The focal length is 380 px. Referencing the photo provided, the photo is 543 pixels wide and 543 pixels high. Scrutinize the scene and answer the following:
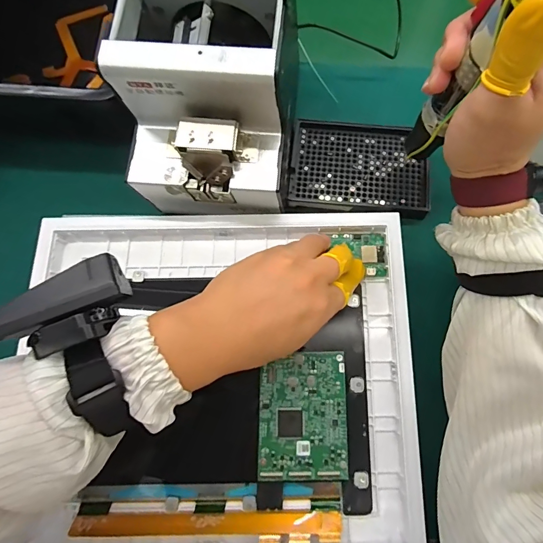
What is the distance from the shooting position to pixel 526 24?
0.460 ft

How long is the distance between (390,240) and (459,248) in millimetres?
89

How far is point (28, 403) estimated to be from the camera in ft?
0.723

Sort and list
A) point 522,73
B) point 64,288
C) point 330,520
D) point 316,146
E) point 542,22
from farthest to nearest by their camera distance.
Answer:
1. point 316,146
2. point 330,520
3. point 64,288
4. point 522,73
5. point 542,22

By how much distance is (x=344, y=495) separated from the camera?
12.00 inches

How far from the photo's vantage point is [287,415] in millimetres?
316

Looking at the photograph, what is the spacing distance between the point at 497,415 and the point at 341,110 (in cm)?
32.6

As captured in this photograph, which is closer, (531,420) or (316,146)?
(531,420)

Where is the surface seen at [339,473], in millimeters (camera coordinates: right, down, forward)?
(54, 155, 303)

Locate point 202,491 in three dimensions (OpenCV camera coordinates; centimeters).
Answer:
(-5.2, 17.2, 32.3)

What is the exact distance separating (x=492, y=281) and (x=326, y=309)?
0.116m

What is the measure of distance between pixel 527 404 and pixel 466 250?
10.6cm

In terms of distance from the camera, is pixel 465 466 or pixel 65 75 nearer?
pixel 465 466

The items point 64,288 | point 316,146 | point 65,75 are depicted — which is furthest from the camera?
point 65,75

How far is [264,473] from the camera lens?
12.19 inches

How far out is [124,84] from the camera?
0.273 m

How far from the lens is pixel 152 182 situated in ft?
1.022

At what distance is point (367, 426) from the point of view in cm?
31.2

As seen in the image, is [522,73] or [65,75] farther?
[65,75]

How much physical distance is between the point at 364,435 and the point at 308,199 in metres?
0.214

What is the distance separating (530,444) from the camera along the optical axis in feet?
0.735

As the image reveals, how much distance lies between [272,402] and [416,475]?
4.81 inches

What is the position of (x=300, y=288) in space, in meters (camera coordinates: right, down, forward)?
(0.021, 0.010, 0.259)
